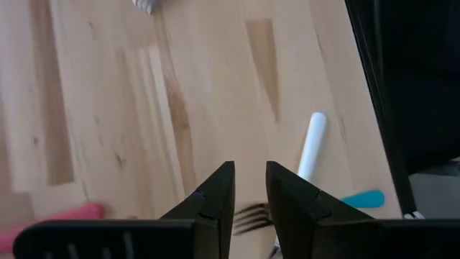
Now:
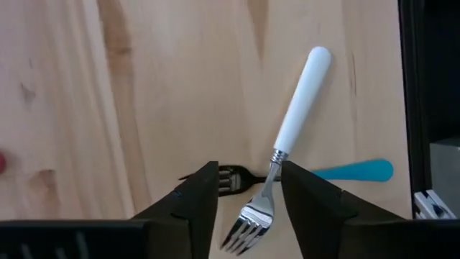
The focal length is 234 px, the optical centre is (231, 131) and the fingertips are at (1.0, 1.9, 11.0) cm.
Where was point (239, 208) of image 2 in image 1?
[273, 238]
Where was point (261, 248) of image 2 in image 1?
out of view
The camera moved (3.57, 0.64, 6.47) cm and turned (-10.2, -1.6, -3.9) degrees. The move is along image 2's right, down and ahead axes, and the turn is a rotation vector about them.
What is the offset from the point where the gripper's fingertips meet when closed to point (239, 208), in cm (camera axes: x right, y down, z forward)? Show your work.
In image 1: (273, 238)
Lens distortion: small
Without the rotation = (273, 238) rotated by (10.2, 1.6, 3.9) degrees = (271, 194)
Shift in x = 271 - 239 = 32 px
Pixels from centre = 271 - 231 = 40 px
Depth = (focal length · move right - pixels from centre · move ahead) / shift = (234 · 3.57 - 40 · 6.47) / 32 = (835.38 - 258.8) / 32 = 576.58 / 32 = 18.0 cm
Right of the camera = (x - centre x) · depth / focal length = (239 - 231) · 18.0 / 234 = 0.6 cm
Down from the camera = (y - centre y) · depth / focal length = (208 - 131) · 18.0 / 234 = 5.9 cm
From the fingertips = (right, down, depth) - fingertips = (0.6, 5.9, 18.0) - (1.0, 1.9, 11.0) = (-0.4, 4.0, 7.0) cm
Between the fingers? no
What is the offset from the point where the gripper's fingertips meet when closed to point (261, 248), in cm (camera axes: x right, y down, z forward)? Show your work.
In image 1: out of view, so can't triangulate
Estimated depth ≈ 18.3 cm
Right of the camera = (x - centre x) · depth / focal length = (261 - 231) · 18.3 / 234 = 2.3 cm
Down from the camera = (y - centre y) · depth / focal length = (248 - 131) · 18.3 / 234 = 9.2 cm
From the fingertips = (right, down, depth) - fingertips = (2.3, 9.2, 18.3) - (1.0, 1.9, 11.0) = (1.3, 7.3, 7.3) cm
Between the fingers? no
